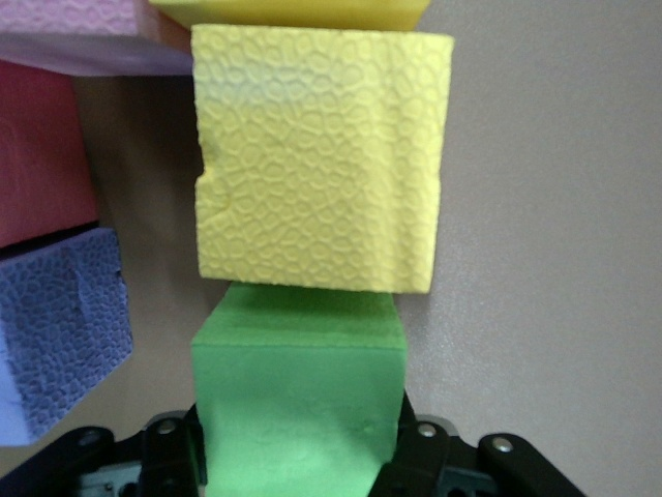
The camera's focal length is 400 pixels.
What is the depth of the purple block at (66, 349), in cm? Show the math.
Physical size ≈ 6.2 cm
Edge pixels: (66, 238), (66, 414)
Size in pixels = 414 − 238 = 176 px
Depth = focal length × physical size / size in pixels = 400 × 6.2 / 176 = 14.1 cm
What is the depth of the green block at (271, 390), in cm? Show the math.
Physical size ≈ 5.9 cm
Edge pixels: (194, 390), (403, 390)
Size in pixels = 403 − 194 = 209 px
Depth = focal length × physical size / size in pixels = 400 × 5.9 / 209 = 11.3 cm
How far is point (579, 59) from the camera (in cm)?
13.8
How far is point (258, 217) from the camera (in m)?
0.098
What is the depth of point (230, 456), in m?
0.119
